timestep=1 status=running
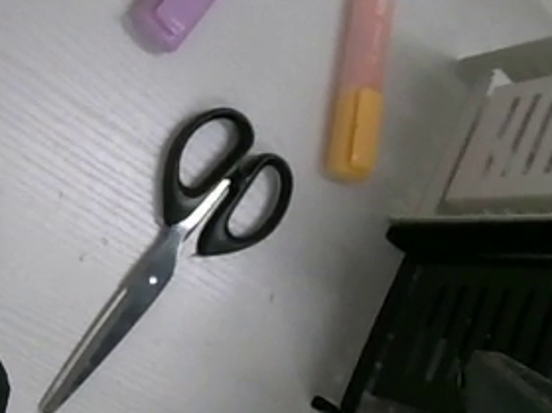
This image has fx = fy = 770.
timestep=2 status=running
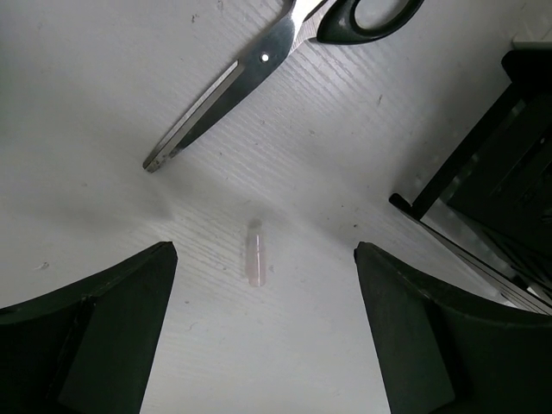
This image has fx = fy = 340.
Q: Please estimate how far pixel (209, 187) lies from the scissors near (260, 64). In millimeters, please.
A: 61mm.
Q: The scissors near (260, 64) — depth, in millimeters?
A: 144mm.
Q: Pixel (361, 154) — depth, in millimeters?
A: 184mm.
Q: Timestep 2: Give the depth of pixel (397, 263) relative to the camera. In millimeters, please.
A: 113mm.
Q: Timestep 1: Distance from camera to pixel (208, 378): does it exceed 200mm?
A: Yes.
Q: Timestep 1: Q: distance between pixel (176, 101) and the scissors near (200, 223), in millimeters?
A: 55mm.
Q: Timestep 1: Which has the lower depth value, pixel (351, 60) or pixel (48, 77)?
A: Pixel (48, 77).
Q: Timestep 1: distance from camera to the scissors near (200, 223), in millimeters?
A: 350mm.
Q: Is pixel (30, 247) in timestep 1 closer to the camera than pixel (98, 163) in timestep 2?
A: No.
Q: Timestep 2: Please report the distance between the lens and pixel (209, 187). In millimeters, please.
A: 164mm.
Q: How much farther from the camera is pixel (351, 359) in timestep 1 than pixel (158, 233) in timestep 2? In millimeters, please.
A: 235mm.
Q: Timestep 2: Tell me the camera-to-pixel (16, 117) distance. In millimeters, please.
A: 128mm.
